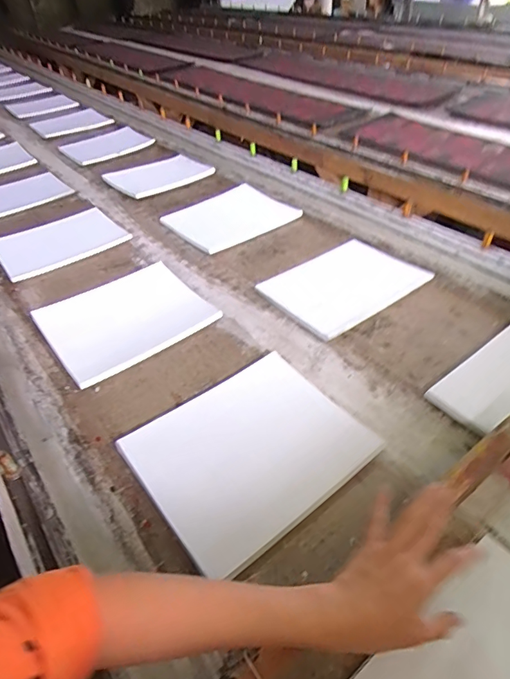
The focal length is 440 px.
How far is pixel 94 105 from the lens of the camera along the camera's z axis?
1.894m

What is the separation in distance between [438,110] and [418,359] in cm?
156.9

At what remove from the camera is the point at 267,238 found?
101.3cm

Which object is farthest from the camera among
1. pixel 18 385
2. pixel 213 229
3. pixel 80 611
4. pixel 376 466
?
pixel 213 229

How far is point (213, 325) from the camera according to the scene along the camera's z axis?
794mm

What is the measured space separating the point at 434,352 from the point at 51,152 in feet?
5.225

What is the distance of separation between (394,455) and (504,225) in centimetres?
88.3

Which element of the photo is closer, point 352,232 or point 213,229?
point 352,232

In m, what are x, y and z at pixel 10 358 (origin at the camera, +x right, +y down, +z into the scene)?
(-0.426, 0.033, 0.774)

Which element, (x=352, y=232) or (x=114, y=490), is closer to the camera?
(x=114, y=490)

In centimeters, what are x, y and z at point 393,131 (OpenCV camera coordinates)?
(49.1, -74.0, 157.2)

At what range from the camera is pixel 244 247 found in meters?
0.993

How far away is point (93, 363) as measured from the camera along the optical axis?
0.754 meters

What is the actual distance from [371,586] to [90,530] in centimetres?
33.0

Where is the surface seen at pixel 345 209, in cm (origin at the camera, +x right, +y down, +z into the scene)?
(22.2, -32.0, 108.9)

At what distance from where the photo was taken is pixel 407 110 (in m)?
1.874

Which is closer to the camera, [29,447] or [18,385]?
[29,447]

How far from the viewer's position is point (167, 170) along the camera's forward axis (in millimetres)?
1400

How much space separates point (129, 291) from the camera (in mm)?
889

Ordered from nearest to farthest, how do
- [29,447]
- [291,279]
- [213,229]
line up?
[29,447] → [291,279] → [213,229]

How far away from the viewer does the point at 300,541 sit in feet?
1.627

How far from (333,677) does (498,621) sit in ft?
0.525

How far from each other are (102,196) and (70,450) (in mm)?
890
